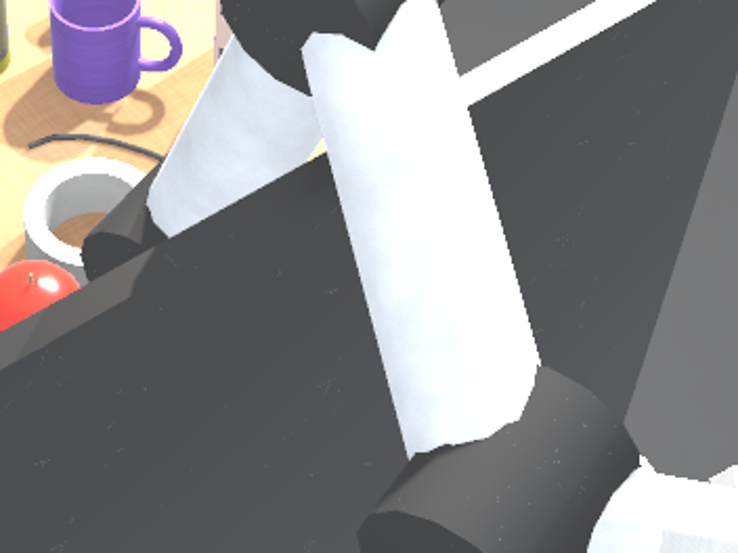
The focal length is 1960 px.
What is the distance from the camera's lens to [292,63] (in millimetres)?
1057

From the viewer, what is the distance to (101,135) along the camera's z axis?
157.7 centimetres

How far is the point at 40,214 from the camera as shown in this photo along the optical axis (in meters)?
1.460

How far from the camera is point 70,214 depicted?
151.8 cm

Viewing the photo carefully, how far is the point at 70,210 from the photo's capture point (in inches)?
59.61

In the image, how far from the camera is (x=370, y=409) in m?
1.316

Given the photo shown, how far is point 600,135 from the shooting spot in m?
1.263

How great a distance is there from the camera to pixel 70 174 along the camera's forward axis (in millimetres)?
1486

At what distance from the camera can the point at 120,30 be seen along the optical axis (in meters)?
1.539
